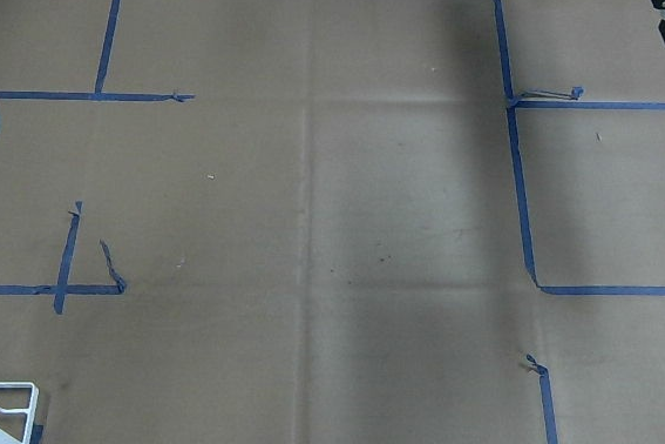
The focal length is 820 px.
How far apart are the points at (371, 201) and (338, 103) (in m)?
0.133
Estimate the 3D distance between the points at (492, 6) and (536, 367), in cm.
46.9
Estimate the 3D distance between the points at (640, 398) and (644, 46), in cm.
45.2
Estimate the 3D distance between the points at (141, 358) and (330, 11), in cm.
48.3
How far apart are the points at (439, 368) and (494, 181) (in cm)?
22.8
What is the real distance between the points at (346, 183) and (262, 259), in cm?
12.8
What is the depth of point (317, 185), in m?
0.915
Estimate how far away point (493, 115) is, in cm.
97.9
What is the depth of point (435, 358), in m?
0.827
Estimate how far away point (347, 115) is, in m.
0.958
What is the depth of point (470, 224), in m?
0.901
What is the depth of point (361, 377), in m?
0.810
